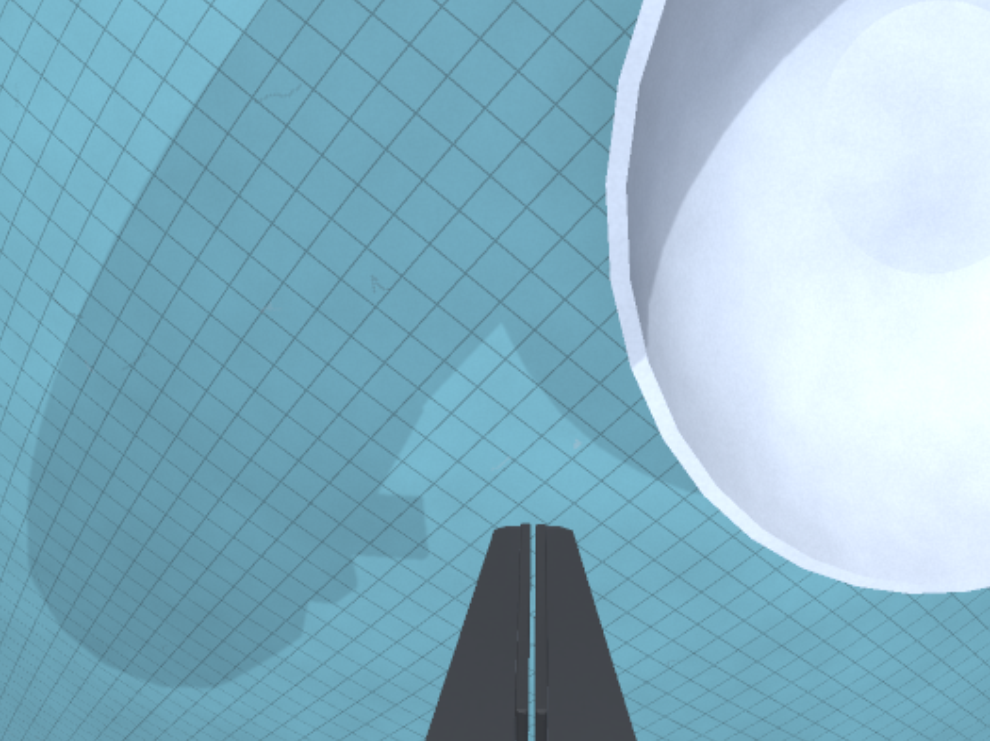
Input: What is the full left/right, up/down, forward/back move of the jaws toward the bowl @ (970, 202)? A rough figure will do. Don't use digits.
Output: One hundred eleven millimetres right; twenty-seven millimetres up; eighty-five millimetres forward
Input: Homework: given the wrist camera view, must the robot's hand move up or down to point directly at point (406, 700)?
Output: Down
Input: Does the TCP fall short of point (770, 149) after 60 millimetres along its heading?
Output: Yes
Input: If the end effector travels 220 millimetres straight along where it's pointed, does it stop short of point (406, 700)?
Output: No
Input: how far is the hand from point (395, 338) at the finger tips
A rough figure will do. Don't use digits.
Output: One hundred three millimetres
